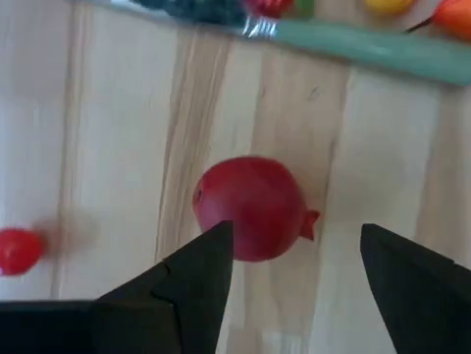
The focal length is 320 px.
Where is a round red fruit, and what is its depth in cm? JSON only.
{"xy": [251, 208], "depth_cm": 12.3}
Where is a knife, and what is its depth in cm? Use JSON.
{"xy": [384, 51], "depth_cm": 14.4}
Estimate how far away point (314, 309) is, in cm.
16.4
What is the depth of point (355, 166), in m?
0.16
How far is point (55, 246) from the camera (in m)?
0.17
